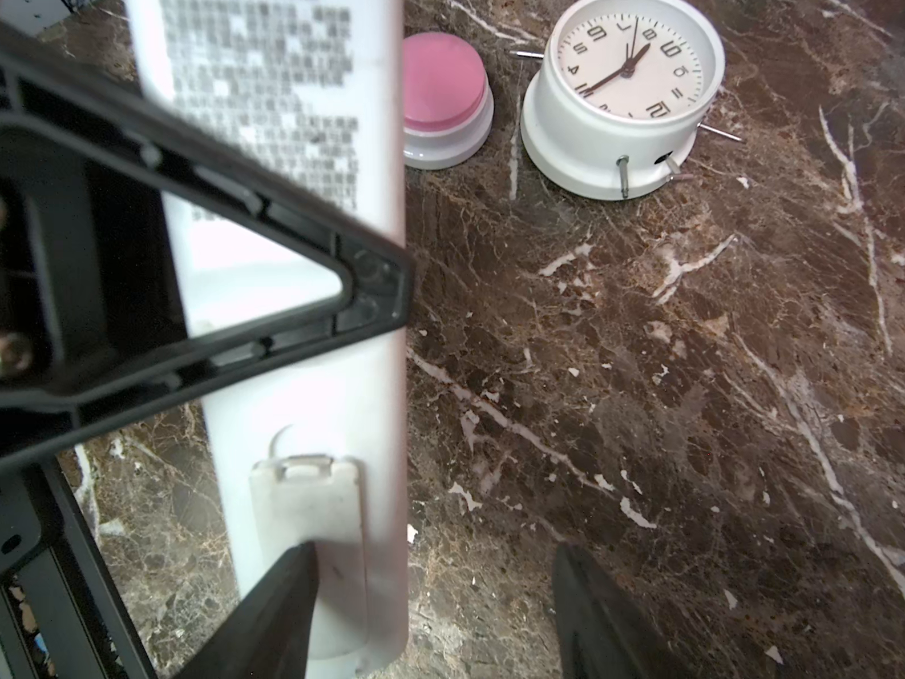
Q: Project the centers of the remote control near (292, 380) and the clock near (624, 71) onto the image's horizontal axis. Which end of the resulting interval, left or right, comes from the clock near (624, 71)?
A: right
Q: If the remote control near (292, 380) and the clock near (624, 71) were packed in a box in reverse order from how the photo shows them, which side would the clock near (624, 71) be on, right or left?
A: left
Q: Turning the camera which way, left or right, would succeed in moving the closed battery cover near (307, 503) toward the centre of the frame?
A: left
